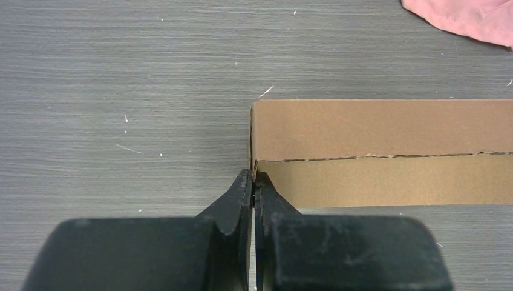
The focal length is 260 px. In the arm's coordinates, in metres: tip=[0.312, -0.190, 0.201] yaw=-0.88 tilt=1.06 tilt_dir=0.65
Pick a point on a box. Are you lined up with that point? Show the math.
Box: at (346, 153)
Going straight down, the gripper lands at: (244, 188)
Offset right in the image ≈ 0.047 m
Offset up in the image ≈ 0.011 m
Image right, in the arm's axes = (cos(yaw), sin(yaw)) = (cos(-0.88), sin(-0.88)) = (0.637, -0.771)
Image up, in the arm's axes = (-sin(yaw), cos(yaw)) = (0.771, 0.637)
Move = offset right × image right + offset up × image up = 0.047 × (0.637, -0.771) + 0.011 × (0.771, 0.637) = (0.038, -0.029) m
New position = tip + move = (0.312, -0.190) + (0.038, -0.029) = (0.350, -0.219) m
Length of the move = √(0.038² + (-0.029)²) = 0.048 m
Lined up (within 0.02 m)? 0.048 ≥ 0.02, so no
